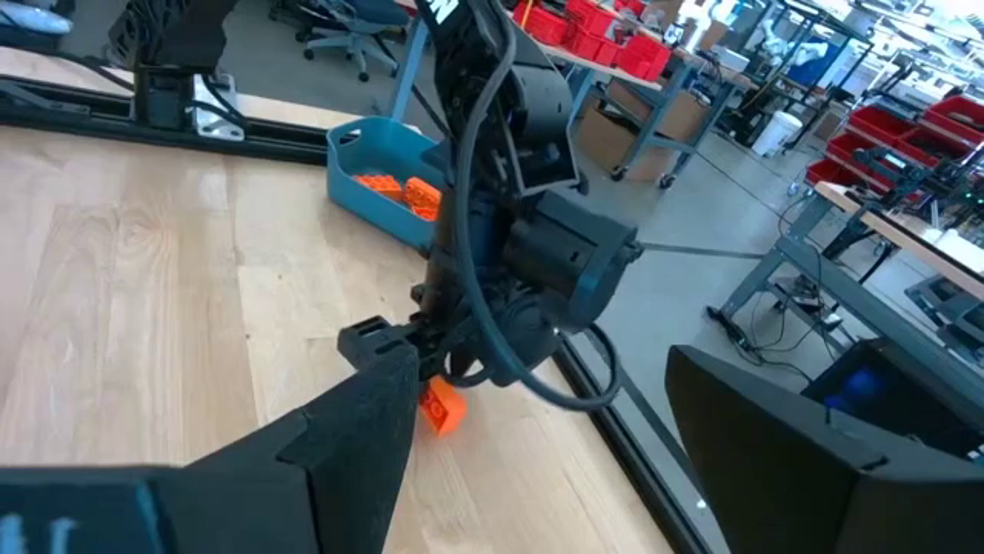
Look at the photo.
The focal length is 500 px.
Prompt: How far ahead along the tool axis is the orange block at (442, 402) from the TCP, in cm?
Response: 24.7 centimetres

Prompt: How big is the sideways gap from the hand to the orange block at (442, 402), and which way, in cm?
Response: left 5.3 centimetres

